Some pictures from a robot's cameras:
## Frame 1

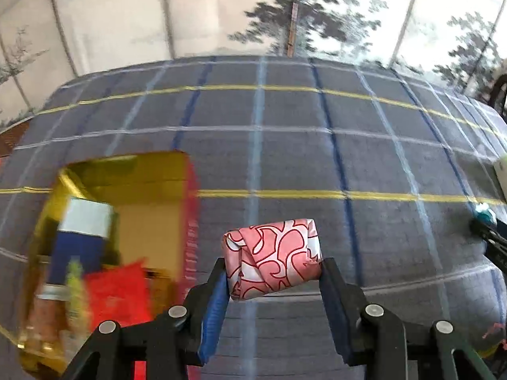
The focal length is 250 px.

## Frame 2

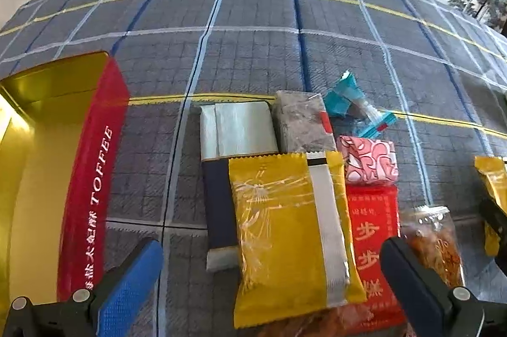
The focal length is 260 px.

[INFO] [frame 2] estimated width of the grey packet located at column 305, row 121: 1.5 inches
